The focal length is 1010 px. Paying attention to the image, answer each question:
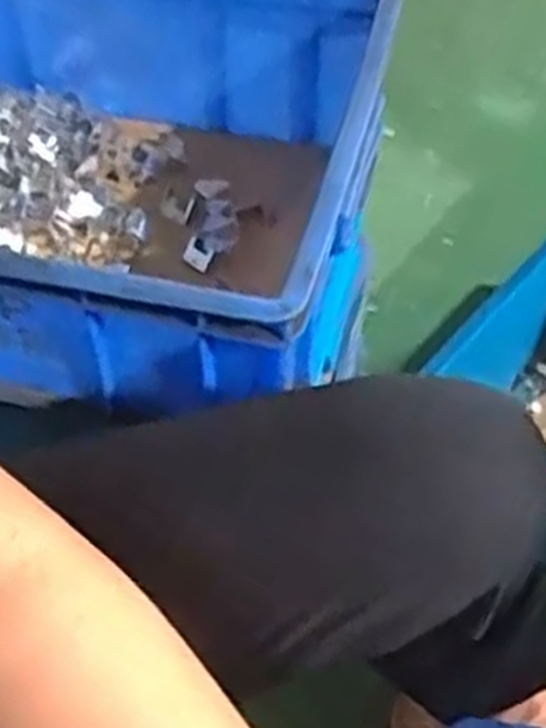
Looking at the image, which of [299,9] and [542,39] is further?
[542,39]

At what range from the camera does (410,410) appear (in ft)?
1.527

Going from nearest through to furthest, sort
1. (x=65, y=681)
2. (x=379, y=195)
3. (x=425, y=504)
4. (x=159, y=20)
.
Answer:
(x=65, y=681) < (x=425, y=504) < (x=159, y=20) < (x=379, y=195)

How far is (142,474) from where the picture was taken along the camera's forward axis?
1.606ft

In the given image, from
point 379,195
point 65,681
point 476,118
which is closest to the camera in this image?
point 65,681

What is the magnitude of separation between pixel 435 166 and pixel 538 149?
212 mm

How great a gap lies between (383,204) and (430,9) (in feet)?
1.335

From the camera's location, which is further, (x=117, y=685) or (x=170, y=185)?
(x=170, y=185)

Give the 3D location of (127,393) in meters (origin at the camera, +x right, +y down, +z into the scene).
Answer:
(-0.093, 0.019, 0.636)

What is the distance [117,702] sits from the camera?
1.180ft

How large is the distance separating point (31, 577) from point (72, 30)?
0.537m

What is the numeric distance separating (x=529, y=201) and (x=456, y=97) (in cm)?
16.5

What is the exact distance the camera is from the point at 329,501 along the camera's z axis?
46.8cm

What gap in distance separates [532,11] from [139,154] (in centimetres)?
83.0

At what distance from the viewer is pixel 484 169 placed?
4.556ft

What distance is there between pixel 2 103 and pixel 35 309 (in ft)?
0.847

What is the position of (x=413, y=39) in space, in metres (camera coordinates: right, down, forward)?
(0.184, -0.429, 1.433)

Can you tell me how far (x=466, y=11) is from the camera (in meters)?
1.453

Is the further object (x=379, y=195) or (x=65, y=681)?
(x=379, y=195)

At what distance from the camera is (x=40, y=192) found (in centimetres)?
78.5

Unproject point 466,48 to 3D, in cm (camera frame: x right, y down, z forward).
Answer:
(25.3, -41.3, 142.5)

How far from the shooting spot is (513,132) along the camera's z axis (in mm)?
1365

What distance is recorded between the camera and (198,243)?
75.7cm
